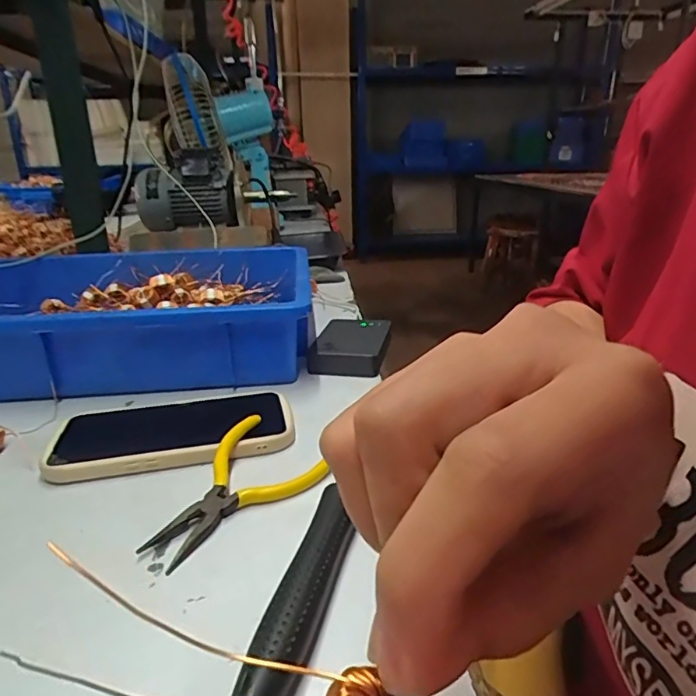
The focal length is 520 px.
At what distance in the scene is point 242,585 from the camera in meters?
0.255

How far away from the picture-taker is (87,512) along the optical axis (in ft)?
1.010

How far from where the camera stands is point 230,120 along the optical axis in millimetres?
1177

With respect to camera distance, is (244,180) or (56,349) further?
(244,180)

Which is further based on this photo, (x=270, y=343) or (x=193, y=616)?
(x=270, y=343)

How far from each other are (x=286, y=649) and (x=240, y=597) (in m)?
0.054

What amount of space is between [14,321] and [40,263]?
248mm

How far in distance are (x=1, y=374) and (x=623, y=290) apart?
17.78 inches

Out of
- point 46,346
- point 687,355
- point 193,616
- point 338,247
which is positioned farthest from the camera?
point 338,247

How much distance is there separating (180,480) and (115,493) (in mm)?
39

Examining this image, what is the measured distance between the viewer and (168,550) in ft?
0.903

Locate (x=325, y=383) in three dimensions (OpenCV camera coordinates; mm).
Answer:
(-20, 32, 469)

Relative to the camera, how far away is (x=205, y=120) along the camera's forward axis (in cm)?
113.1

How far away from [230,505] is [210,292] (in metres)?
0.293

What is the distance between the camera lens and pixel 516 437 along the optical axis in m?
0.091

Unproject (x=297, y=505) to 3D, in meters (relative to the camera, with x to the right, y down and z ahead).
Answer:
(-0.030, 0.093, 0.306)

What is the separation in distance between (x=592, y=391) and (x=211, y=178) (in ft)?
2.713

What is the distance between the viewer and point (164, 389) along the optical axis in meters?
0.454

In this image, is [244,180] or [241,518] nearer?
[241,518]

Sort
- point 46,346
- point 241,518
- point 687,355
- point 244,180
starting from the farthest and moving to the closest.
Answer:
point 244,180
point 46,346
point 241,518
point 687,355

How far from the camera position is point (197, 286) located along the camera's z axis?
1.821 ft

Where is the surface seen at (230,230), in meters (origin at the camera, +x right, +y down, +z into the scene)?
(-0.177, -0.176, 0.782)

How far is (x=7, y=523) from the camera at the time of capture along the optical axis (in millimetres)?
304
